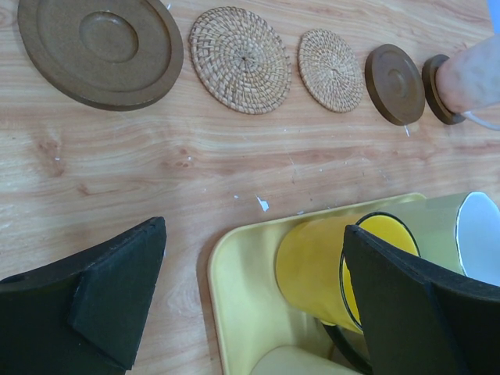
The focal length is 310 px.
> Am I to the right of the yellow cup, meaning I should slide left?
no
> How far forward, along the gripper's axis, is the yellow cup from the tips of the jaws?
around 1.3 centimeters
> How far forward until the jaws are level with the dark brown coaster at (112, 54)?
around 13.8 centimeters
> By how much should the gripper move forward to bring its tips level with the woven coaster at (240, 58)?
around 19.5 centimeters
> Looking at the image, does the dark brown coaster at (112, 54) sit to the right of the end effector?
no
